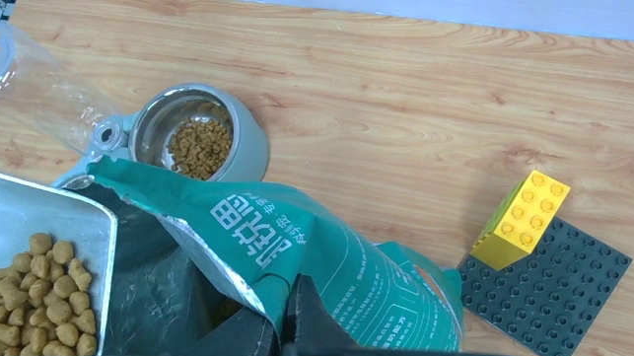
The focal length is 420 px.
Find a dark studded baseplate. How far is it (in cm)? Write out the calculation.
Position in the image: (540, 298)
Edges: (503, 331), (571, 225)
Size in the image = sqrt((571 - 503)^2 + (331 - 225)^2) = 126 px
True size ≈ 12.7 cm
Depth = focal length * true size / size in the image = 420 * 12.7 / 126 = 42.3 cm
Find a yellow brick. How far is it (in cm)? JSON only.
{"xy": [515, 229], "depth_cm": 33.3}
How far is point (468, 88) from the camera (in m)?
0.478
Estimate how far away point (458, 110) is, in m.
0.475
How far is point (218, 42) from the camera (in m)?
0.555
